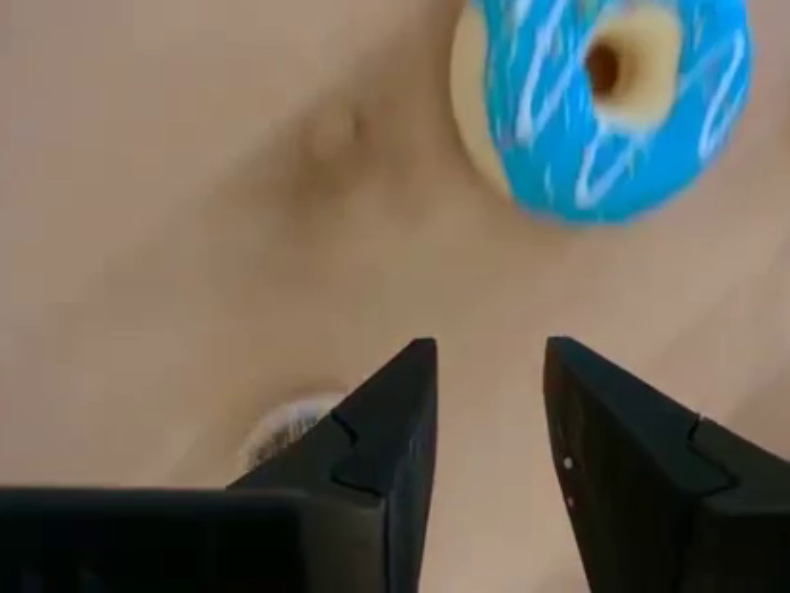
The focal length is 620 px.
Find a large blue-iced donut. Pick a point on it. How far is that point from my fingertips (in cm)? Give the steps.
Where the fingertips would meet: at (472, 362), depth: about 11.0 cm
Large blue-iced donut: at (603, 50), depth: about 16.3 cm
Forward = object depth - fingertip depth = 16.3 - 11.0 = 5.3 cm
Right of the fingertips: about 4.0 cm
Down from the fingertips: about -7.3 cm
Distance = sqrt(forward^2 + right^2 + down^2) = sqrt(5.3^2 + 4.0^2 + (-7.3)^2) = 9.9 cm
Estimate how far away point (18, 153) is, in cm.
15.3
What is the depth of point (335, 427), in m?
0.070
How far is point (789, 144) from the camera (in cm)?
21.3
